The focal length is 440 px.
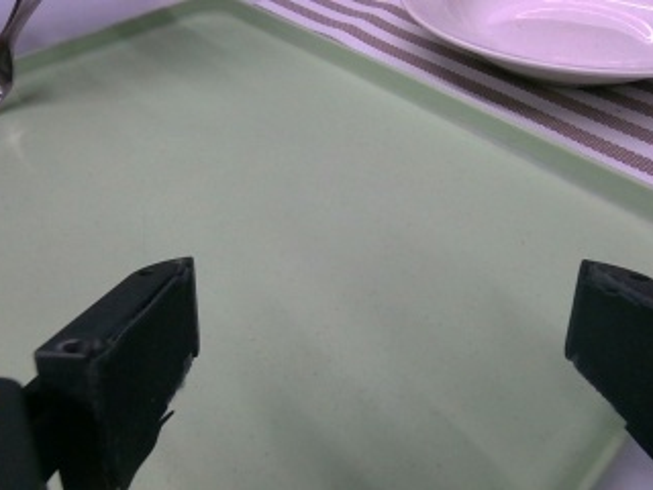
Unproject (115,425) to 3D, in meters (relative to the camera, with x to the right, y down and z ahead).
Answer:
(-0.029, 0.025, 0.062)

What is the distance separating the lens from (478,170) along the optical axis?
20.0cm

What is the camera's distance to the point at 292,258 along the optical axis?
0.177 m

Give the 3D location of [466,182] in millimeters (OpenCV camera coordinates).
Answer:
(62, -28, 196)

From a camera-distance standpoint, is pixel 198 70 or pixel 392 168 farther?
pixel 198 70

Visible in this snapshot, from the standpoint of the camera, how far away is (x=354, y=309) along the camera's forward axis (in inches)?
6.24

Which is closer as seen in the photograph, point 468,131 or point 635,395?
point 635,395

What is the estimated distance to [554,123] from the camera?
0.738ft

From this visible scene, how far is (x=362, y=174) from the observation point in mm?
206

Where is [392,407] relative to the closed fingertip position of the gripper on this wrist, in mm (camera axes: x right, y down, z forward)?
(9, 41, 22)

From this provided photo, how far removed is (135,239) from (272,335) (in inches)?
3.18

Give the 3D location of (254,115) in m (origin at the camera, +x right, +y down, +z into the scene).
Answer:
(-0.040, -0.072, 0.248)

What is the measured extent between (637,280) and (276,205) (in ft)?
0.473

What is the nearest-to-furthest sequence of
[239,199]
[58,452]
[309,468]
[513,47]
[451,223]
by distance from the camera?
[58,452]
[309,468]
[451,223]
[239,199]
[513,47]

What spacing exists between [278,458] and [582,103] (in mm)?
231

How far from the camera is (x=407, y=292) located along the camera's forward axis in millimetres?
161

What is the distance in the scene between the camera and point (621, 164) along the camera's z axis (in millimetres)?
201

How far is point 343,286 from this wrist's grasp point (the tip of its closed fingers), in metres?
0.054

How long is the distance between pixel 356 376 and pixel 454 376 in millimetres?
31

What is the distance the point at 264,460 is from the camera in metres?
0.127

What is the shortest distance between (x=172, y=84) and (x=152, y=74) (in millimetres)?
22

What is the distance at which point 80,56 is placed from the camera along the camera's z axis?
1.030 feet

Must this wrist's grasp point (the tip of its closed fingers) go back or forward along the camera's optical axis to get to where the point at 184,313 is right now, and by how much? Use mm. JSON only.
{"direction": "back", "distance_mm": 27}

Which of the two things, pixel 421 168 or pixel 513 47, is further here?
pixel 513 47

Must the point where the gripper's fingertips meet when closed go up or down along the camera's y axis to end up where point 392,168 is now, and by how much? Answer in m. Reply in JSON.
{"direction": "up", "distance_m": 0.044}

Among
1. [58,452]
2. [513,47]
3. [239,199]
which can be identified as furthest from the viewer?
[513,47]

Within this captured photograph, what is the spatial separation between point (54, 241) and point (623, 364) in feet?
0.688
